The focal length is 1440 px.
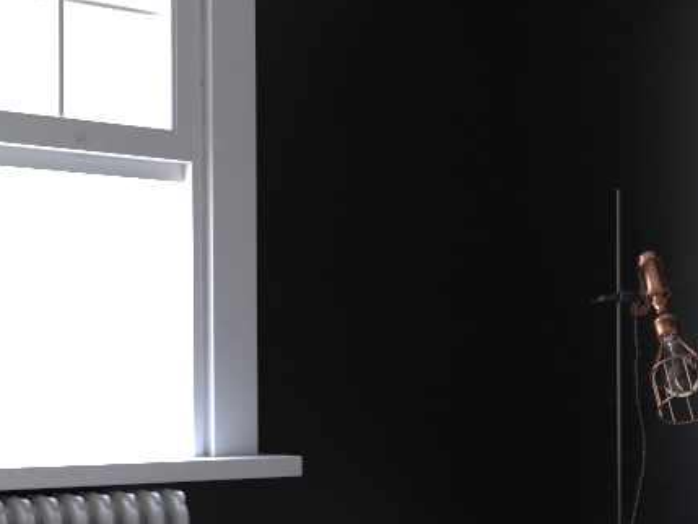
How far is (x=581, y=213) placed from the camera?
5688mm

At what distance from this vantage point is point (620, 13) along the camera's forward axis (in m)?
5.59

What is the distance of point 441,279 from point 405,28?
3.16 feet

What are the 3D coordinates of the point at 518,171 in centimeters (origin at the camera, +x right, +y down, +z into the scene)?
(68, -36, 595)

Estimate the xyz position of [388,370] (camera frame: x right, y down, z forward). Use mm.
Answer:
(148, 411, 5463)

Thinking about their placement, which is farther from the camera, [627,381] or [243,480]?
[627,381]

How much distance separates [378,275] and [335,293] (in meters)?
0.21

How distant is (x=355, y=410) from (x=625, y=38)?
5.67ft

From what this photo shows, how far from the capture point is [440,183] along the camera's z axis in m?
5.69

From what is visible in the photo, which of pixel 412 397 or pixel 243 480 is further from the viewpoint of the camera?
pixel 412 397

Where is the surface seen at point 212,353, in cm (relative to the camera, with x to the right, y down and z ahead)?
(-46, 31, 484)

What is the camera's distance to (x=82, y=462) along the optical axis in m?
4.42

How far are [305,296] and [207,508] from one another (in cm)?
86

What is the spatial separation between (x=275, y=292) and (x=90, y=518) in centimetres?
120

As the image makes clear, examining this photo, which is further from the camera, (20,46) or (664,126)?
(664,126)

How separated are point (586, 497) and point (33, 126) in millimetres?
2546

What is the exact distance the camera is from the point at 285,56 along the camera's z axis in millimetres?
5280

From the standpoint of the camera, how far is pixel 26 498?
4.34 m

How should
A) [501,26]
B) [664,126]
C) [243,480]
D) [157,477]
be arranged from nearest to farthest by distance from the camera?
[157,477]
[243,480]
[664,126]
[501,26]

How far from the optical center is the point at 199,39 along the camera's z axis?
494 cm

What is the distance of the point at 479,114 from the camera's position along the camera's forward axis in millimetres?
5836

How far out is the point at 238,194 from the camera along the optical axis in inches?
195

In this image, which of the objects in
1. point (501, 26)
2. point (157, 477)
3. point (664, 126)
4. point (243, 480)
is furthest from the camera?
point (501, 26)
